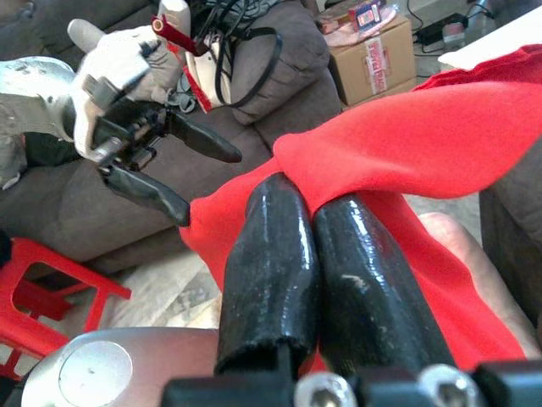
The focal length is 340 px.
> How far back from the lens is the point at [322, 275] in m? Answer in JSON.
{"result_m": 0.060}
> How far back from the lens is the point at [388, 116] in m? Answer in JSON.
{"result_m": 0.081}
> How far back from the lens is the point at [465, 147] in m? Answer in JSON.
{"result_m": 0.082}
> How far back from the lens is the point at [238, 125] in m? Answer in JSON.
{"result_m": 0.949}
